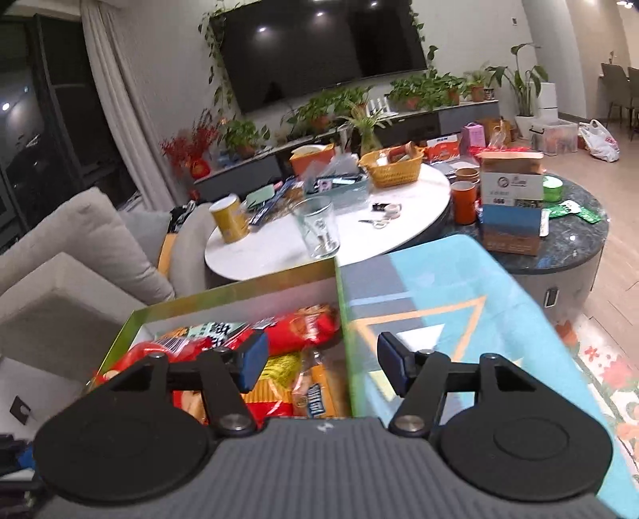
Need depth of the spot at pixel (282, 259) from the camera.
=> 670 mm
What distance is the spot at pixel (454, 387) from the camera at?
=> 84 mm
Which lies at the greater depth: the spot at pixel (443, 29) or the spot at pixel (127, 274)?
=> The spot at pixel (443, 29)
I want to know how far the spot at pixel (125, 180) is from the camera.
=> 1823 mm
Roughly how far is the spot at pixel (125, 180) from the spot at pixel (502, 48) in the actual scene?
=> 3533 mm
